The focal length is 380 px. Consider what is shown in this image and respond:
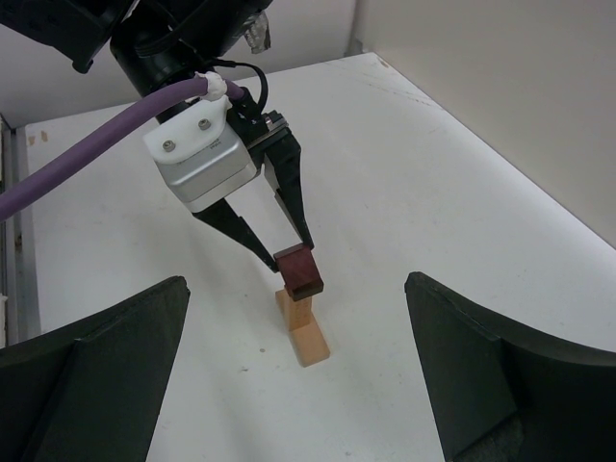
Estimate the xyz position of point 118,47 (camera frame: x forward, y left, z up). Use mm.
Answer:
(256, 130, 126)

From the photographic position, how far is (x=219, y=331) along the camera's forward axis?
0.416 metres

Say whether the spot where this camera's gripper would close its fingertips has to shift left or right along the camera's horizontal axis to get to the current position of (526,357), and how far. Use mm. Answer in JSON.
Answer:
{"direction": "right", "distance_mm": 45}

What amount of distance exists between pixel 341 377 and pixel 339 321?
0.063 metres

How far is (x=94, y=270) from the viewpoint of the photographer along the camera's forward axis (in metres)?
0.457

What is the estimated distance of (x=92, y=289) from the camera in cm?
44.1

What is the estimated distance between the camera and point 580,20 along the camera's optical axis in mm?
461

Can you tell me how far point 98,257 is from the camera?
0.470 m

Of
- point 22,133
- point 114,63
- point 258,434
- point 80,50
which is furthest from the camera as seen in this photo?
point 114,63

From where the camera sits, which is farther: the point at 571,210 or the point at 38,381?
the point at 571,210

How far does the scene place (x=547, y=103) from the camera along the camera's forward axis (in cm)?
53.1

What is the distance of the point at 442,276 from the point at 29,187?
442 mm

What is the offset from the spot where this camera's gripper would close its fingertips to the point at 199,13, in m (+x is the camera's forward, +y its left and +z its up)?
(0.078, 0.061, 0.152)

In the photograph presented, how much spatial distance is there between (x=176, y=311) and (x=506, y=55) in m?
0.620

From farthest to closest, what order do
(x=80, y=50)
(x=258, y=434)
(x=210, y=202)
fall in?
(x=258, y=434) → (x=80, y=50) → (x=210, y=202)

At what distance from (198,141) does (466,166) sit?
52.8 centimetres

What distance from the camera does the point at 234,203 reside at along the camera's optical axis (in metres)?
0.537

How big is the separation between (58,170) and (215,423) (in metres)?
0.307

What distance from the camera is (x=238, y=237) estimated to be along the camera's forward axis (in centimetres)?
28.6

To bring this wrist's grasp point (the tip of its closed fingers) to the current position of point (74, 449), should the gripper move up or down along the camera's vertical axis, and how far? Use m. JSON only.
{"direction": "down", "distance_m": 0.026}

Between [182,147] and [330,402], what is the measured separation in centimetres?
29.4

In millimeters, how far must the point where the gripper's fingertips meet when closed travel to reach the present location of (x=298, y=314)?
239

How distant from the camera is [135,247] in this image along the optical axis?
48.2cm

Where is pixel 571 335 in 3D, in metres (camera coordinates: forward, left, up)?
(0.431, -0.299, -0.117)

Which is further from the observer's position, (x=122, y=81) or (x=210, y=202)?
(x=122, y=81)

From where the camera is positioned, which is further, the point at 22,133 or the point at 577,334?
the point at 22,133

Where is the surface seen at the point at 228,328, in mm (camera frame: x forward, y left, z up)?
(418, 90, -105)
